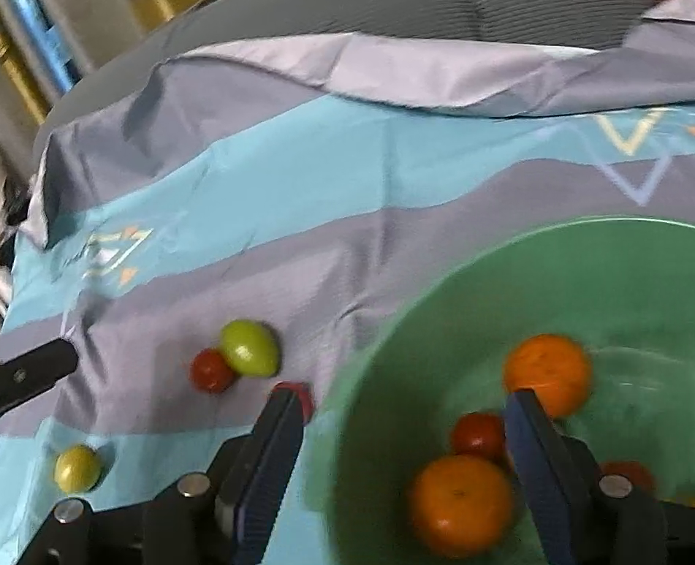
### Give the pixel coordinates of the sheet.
column 407, row 158

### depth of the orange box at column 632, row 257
I can't answer that: there isn't an orange box in the photo.

